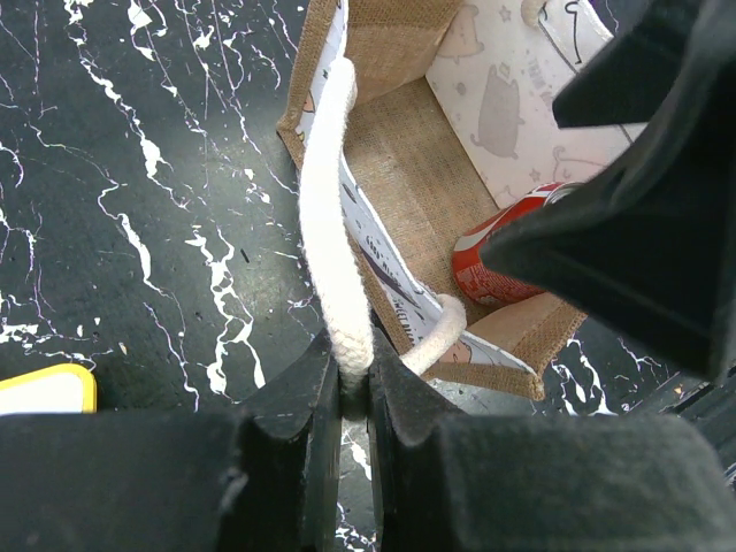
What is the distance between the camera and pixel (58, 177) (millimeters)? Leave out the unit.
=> 299
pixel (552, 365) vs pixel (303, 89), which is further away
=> pixel (552, 365)
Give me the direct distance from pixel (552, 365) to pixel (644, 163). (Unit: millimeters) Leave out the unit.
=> 301
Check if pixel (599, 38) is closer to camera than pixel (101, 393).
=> yes
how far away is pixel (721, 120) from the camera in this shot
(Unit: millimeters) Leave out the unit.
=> 70
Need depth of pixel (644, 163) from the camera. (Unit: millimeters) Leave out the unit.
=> 84
